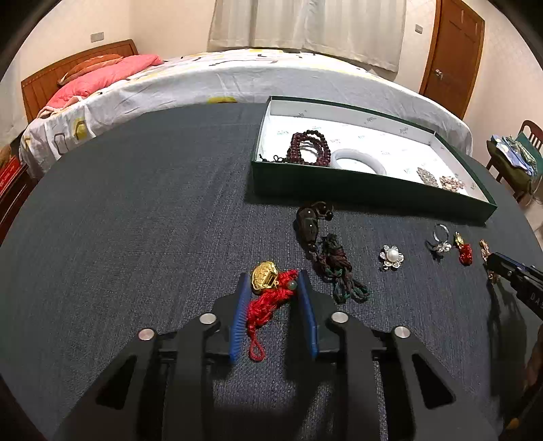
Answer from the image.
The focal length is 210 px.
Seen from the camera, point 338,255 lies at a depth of 14 cm.
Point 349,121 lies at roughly 31 cm from the camera.
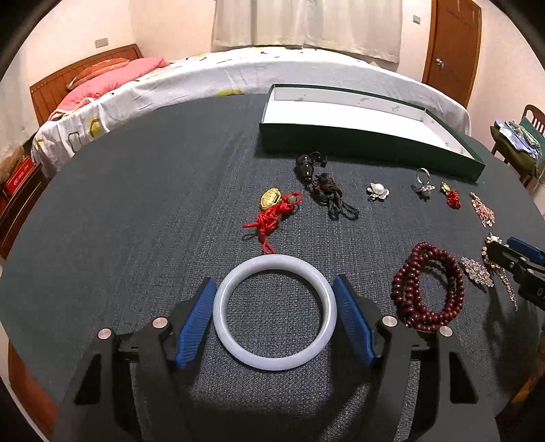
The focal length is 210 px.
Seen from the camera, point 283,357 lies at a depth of 10 cm.
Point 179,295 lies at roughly 12 cm from the camera.
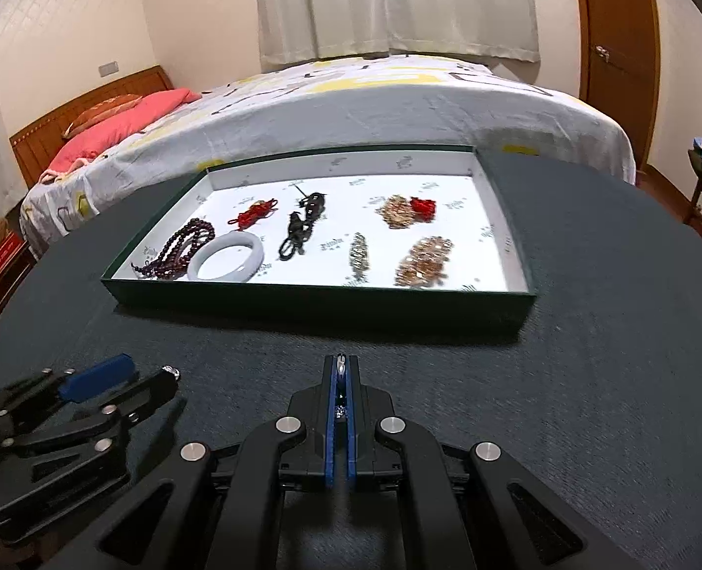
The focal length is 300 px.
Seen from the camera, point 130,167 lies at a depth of 57 cm.
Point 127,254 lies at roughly 24 cm from the camera.
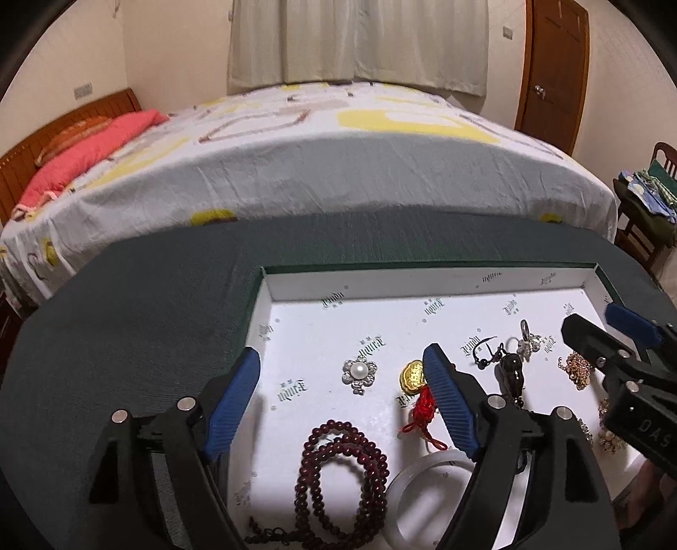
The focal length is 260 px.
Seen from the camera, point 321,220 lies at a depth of 32 cm.
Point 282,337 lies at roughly 18 cm from the camera.
